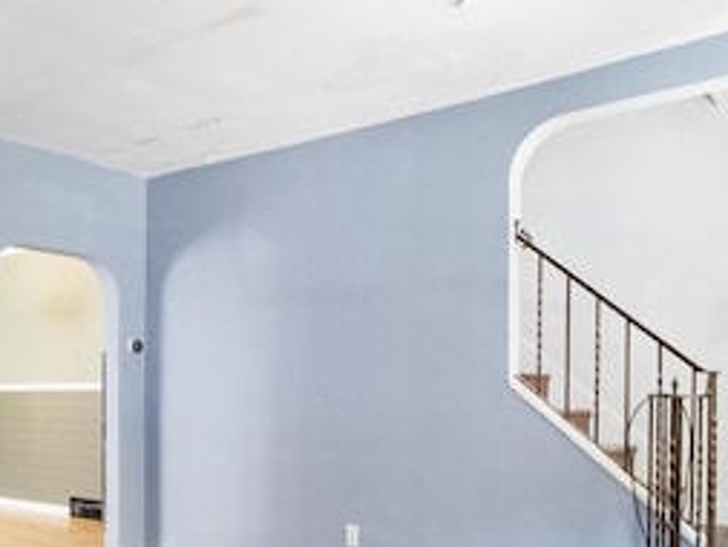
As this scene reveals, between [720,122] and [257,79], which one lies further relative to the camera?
[720,122]

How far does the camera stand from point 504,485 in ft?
14.4

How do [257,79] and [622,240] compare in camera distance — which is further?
[622,240]

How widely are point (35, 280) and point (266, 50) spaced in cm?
559

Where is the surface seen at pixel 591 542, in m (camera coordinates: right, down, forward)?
(1.10, 1.34, 4.11)

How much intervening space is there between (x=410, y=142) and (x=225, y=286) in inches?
61.1

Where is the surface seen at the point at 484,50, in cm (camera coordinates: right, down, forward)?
(53, -101, 415)

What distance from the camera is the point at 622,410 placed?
5.41 metres

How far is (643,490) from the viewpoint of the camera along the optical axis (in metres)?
4.09

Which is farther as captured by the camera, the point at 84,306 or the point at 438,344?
the point at 84,306

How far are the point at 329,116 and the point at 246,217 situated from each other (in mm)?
967

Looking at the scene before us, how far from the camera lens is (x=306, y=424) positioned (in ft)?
16.7

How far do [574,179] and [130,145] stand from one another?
2902 millimetres

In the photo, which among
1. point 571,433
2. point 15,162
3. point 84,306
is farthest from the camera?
point 84,306

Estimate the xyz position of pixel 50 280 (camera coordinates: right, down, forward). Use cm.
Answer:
(-334, 8, 845)

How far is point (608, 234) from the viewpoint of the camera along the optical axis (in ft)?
18.6

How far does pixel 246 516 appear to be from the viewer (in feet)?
17.1

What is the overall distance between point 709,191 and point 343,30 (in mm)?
2745

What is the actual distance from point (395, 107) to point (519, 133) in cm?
71

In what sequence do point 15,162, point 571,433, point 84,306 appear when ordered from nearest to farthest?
point 571,433 → point 15,162 → point 84,306

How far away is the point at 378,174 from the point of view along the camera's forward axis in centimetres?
506

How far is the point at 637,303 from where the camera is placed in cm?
553

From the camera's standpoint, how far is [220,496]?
17.5 ft
